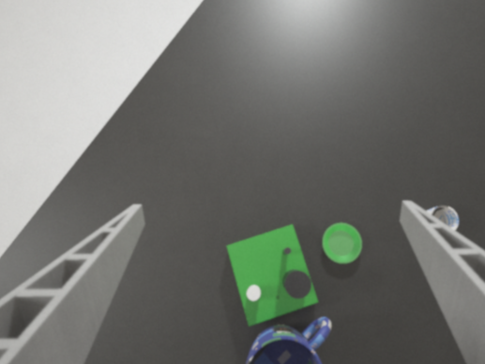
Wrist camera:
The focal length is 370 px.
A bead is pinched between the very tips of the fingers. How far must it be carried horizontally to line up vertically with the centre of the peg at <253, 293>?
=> About 58 mm.
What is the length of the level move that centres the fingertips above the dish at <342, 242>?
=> About 96 mm.
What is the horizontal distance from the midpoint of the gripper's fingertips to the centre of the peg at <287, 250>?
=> About 23 mm.
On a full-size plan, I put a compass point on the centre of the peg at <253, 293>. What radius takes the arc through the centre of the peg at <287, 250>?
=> About 60 mm.
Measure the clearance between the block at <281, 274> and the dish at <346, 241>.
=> About 30 mm.
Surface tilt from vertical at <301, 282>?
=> About 90°.
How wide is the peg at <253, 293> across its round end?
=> About 15 mm.
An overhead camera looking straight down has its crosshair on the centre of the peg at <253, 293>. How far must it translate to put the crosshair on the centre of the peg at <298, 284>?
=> About 50 mm.
